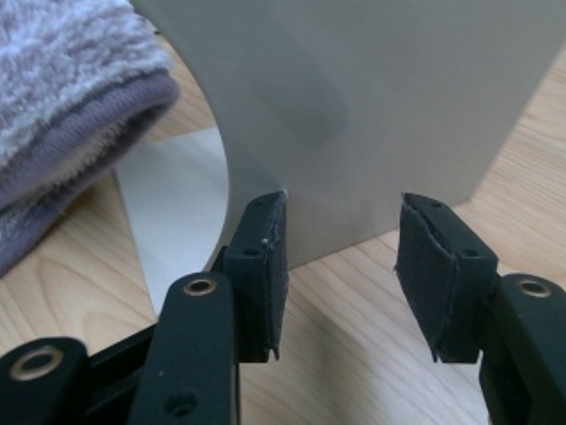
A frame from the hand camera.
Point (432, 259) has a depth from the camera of 0.080 m.
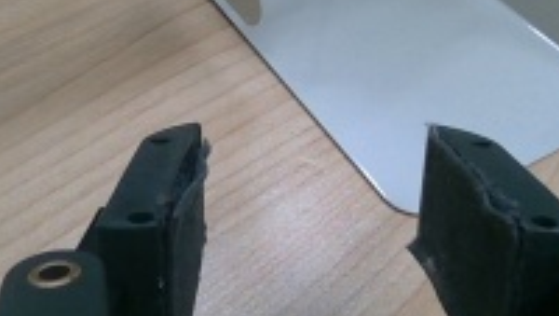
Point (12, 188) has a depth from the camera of 0.150 m.
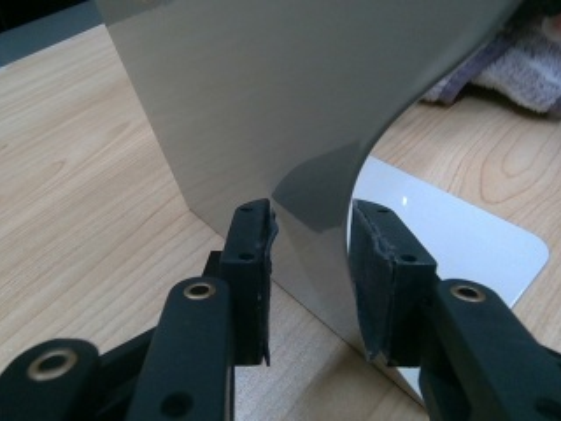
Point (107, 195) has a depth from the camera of 0.211 m.
